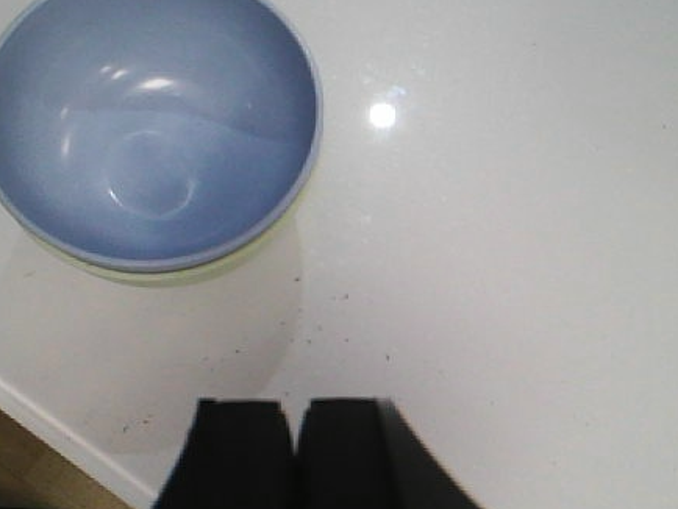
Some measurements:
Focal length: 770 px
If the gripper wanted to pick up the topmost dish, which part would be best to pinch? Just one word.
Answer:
Rim
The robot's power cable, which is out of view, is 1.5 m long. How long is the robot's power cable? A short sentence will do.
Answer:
The robot's power cable is 1.5 m long.
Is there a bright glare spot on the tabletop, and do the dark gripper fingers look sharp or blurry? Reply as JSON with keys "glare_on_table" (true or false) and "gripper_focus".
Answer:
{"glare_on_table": true, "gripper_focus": "blurry"}
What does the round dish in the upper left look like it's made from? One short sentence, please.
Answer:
It looks like it's made of smooth, glossy plastic.
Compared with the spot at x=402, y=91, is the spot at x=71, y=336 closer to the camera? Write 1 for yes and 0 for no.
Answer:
1
